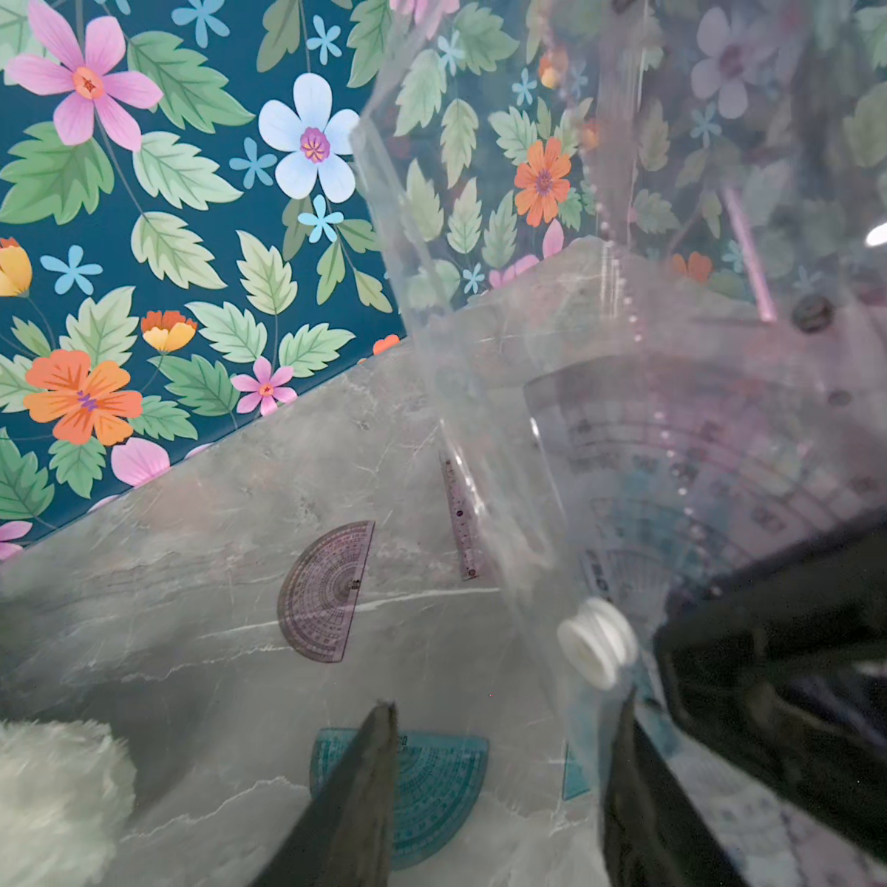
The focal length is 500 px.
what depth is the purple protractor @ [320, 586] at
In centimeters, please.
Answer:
34.8 cm
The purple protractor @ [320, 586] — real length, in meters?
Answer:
0.087 m
